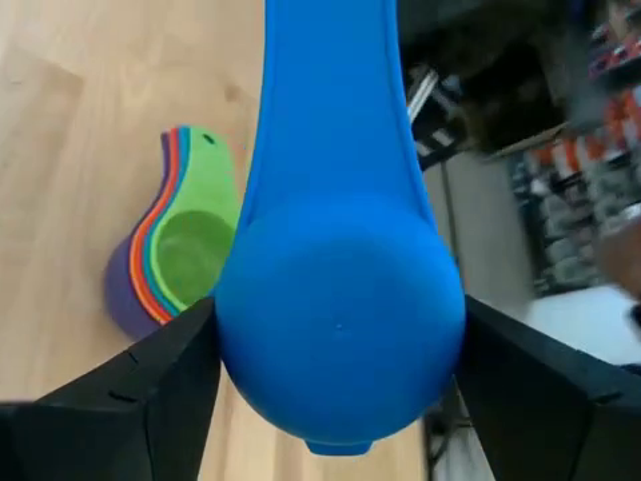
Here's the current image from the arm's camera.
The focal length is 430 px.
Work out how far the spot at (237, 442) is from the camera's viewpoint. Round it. 29 centimetres from the camera.
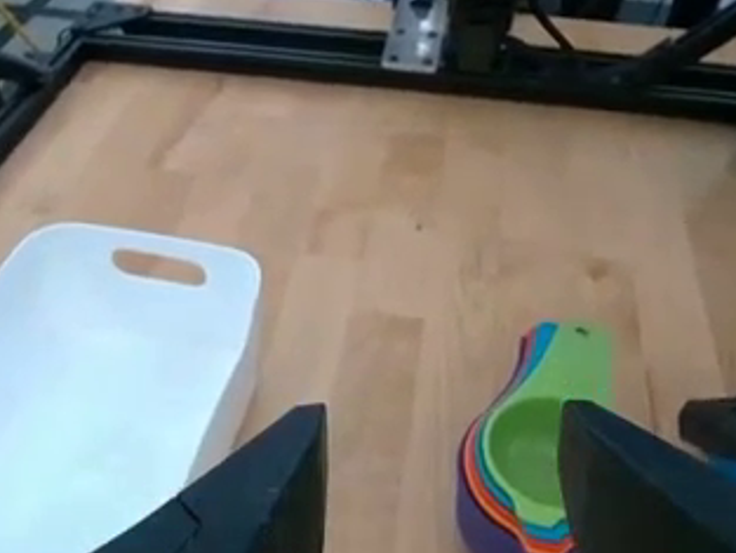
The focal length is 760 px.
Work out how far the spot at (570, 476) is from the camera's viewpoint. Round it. 10 centimetres from the camera.
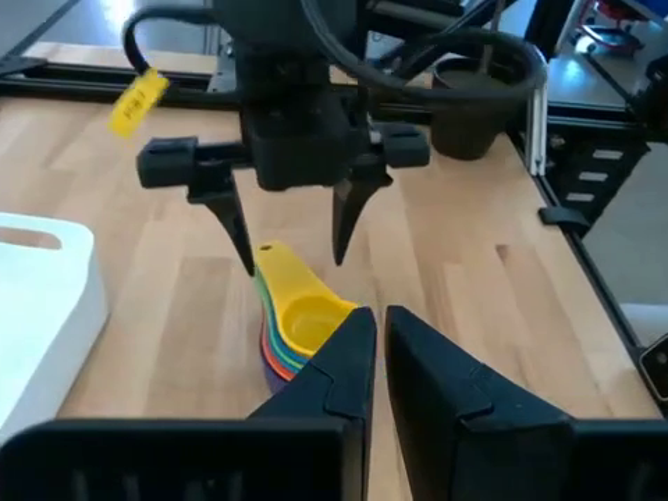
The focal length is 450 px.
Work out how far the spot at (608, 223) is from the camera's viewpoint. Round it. 186 centimetres from the camera.
